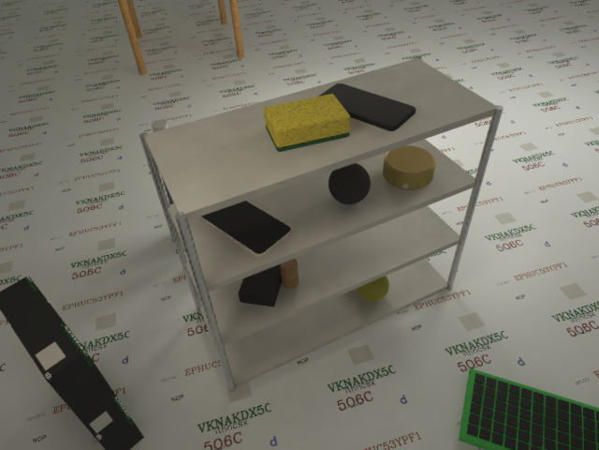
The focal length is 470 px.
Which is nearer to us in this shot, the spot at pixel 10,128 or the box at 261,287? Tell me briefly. The closer one is the box at 261,287.
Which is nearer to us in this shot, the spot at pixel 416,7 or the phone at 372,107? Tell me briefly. The closer one is the phone at 372,107.
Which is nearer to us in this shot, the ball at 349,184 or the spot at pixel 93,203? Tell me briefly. The closer one is the ball at 349,184.
